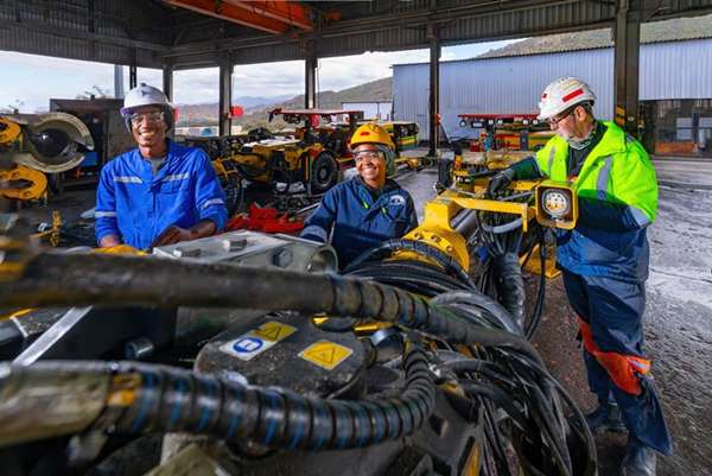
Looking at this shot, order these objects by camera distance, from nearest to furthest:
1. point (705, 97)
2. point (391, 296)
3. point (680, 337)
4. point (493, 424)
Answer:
point (391, 296) < point (493, 424) < point (680, 337) < point (705, 97)

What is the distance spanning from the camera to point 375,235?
248 centimetres

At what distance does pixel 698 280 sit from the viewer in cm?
434

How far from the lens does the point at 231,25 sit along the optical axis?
17.6 m

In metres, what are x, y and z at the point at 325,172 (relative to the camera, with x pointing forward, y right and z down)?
(9.68, -0.58, -1.25)

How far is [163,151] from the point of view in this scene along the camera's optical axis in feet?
7.86

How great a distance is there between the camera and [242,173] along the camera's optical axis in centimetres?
879

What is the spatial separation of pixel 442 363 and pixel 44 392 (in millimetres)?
717

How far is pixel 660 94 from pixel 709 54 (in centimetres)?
199

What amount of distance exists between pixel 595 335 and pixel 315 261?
173cm

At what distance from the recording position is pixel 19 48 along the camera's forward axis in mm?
15312

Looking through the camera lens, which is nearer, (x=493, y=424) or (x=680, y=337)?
(x=493, y=424)

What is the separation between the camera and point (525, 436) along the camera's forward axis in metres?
1.23

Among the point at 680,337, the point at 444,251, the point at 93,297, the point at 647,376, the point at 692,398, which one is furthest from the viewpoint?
the point at 680,337

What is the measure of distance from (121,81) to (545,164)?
62.7ft

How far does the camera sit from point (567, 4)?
12672 millimetres

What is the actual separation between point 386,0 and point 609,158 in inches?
570

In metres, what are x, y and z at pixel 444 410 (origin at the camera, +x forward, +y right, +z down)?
(0.90, 0.16, 0.31)

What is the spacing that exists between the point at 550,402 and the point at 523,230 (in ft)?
3.59

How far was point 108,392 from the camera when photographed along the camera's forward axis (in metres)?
0.51

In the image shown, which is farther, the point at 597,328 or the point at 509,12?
the point at 509,12

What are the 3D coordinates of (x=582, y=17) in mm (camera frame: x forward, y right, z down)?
(12586, 5614, -5482)
